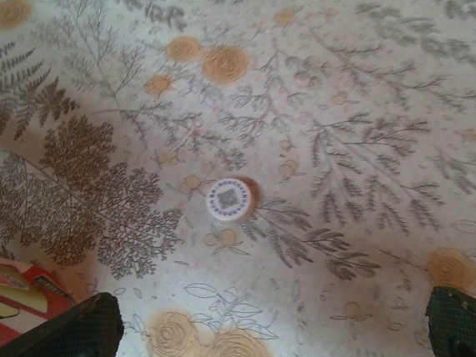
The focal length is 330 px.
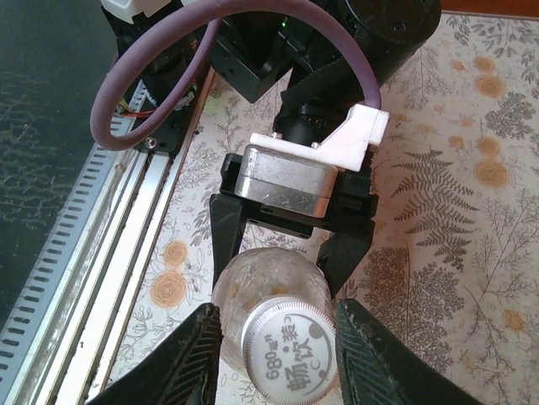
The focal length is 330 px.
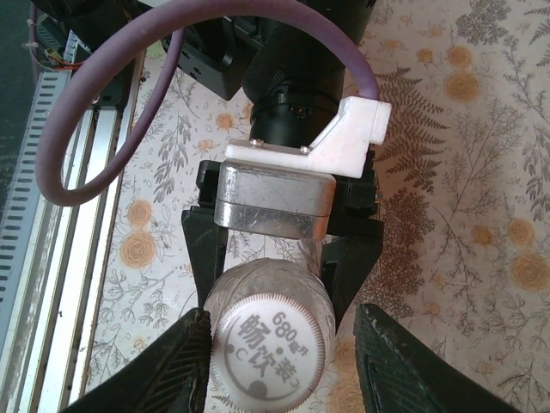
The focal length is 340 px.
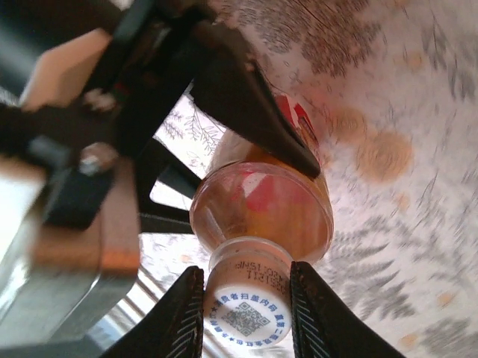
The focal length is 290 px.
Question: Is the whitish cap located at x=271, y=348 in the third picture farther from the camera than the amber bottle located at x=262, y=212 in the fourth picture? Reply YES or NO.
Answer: NO

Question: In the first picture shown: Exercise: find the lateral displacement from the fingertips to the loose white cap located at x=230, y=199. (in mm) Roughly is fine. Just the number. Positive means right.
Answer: -26

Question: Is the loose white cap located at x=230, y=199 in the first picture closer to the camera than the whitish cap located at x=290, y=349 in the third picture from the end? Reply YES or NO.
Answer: NO

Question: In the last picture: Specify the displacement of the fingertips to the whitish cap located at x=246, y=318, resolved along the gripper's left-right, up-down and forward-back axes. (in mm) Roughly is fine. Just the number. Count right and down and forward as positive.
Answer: 0, 2, -14

